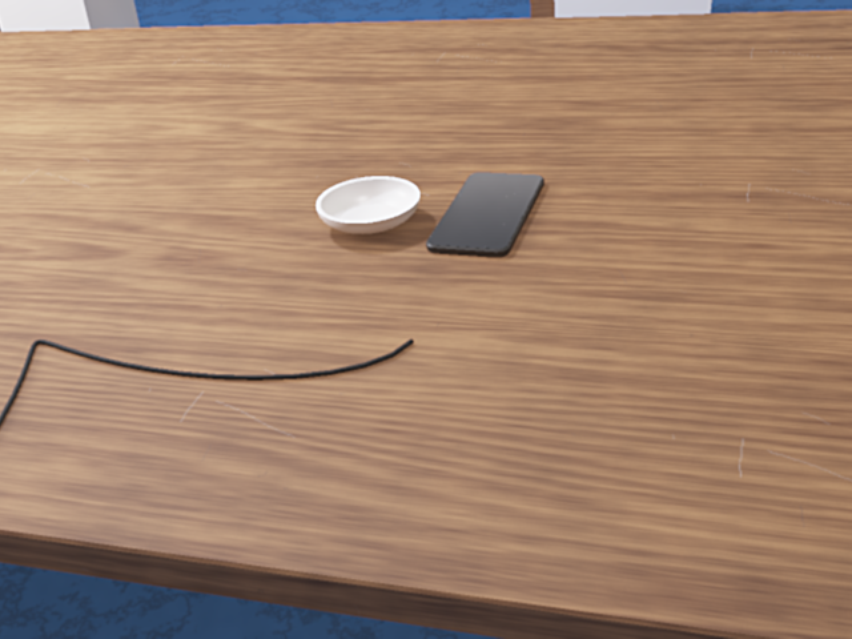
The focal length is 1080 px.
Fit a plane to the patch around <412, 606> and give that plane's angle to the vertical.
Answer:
0°
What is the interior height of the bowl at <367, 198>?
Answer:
19 mm
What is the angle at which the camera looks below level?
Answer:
32°
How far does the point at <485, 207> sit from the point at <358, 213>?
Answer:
117 mm
